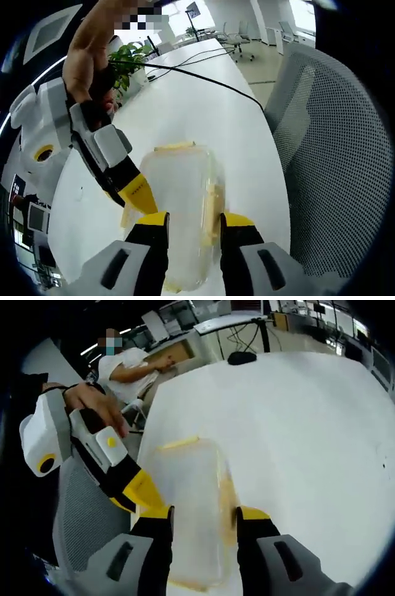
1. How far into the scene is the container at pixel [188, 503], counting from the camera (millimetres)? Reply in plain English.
Approximately 193 mm.
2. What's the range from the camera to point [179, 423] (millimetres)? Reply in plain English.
Estimated at 289 mm.
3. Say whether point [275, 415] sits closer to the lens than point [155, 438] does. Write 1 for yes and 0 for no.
1
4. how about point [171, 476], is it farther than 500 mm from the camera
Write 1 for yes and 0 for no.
0
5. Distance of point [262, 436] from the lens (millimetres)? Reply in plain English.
Its depth is about 202 mm.
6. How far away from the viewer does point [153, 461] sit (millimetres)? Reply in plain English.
The depth is 262 mm.
